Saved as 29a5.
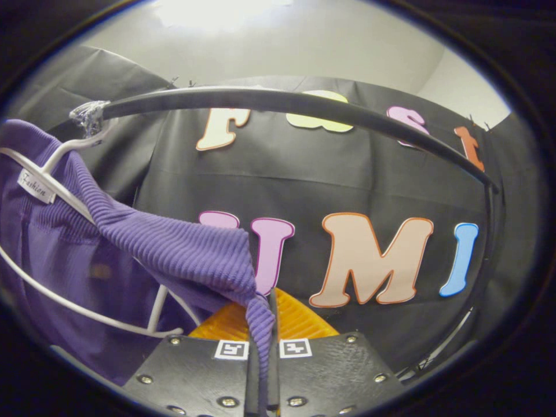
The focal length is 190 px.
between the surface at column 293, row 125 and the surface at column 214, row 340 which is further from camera The surface at column 293, row 125.
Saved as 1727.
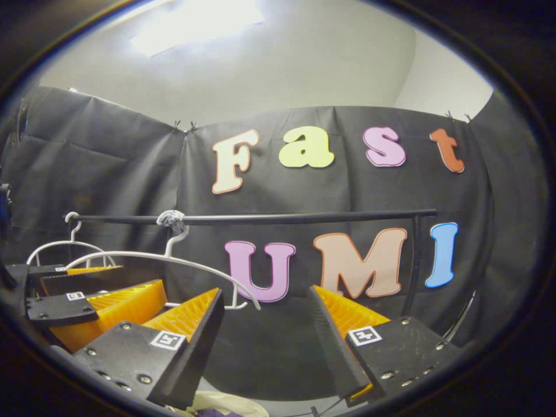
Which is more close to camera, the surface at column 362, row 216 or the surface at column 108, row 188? The surface at column 362, row 216.
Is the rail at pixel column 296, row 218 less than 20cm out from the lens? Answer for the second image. No.
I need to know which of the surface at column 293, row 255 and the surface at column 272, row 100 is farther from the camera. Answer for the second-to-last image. The surface at column 293, row 255.
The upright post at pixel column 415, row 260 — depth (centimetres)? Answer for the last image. 25.3cm.
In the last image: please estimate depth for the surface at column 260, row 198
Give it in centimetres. 75.6cm.
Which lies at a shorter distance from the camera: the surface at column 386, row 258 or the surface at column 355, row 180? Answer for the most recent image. The surface at column 386, row 258.
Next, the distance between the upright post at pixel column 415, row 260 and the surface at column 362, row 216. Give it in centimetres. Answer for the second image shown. 14.6cm.
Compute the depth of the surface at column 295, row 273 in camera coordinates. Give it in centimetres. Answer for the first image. 46.5cm.
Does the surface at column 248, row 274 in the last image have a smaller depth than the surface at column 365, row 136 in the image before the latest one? No.
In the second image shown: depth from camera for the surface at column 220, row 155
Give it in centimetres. 88.9cm.
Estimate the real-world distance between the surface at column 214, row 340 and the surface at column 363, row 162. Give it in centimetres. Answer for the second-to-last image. 56.3cm.
